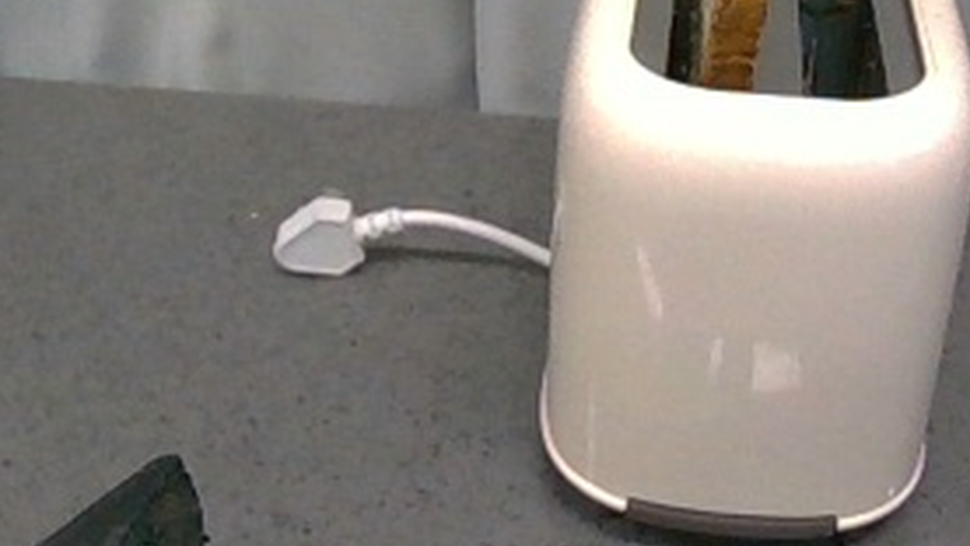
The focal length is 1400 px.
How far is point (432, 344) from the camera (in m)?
0.56
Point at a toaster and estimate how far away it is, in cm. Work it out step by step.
Location: (761, 236)
Endpoints: (558, 191), (963, 222)
Apparent size = sqrt((963 - 558)^2 + (222 - 191)^2) = 406 px
Real size: about 12.2 cm
Depth = focal length * real size / apparent size = 1400 * 12.2 / 406 = 42.1 cm
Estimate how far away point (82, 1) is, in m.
0.72
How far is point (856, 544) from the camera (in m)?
0.48
